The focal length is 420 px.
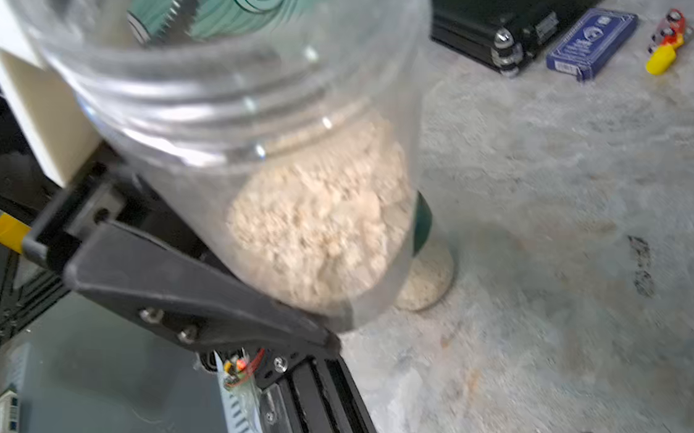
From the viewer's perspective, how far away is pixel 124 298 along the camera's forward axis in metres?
0.123

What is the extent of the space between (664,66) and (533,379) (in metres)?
0.352

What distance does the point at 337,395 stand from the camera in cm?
41.4

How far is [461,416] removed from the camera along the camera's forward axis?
1.190ft

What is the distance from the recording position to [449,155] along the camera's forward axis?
527 millimetres

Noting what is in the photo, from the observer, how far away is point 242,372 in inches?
17.98

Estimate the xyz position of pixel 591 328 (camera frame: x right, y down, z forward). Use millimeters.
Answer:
(211, 90, 356)

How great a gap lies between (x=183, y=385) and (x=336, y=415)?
209 millimetres

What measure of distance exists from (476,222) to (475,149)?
101 millimetres

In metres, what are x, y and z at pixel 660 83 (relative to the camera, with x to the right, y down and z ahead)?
(0.342, -0.135, 0.453)

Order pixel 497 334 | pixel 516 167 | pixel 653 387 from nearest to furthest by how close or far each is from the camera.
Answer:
pixel 653 387 → pixel 497 334 → pixel 516 167

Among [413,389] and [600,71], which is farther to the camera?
[600,71]

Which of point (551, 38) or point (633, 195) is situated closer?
point (633, 195)

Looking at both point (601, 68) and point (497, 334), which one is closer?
point (497, 334)

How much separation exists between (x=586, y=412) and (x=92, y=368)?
61.1cm

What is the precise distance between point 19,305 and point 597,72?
3.306 ft

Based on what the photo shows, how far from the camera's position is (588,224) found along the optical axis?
1.327ft

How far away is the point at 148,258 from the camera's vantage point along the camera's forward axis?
4.90 inches

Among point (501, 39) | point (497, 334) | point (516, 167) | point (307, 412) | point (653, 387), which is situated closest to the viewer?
point (653, 387)

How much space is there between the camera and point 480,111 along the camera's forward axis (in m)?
0.544

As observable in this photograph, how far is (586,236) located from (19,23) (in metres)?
0.436

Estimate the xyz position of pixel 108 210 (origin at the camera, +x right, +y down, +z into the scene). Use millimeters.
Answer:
(-79, -2, 138)

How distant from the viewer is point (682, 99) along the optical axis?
0.431m
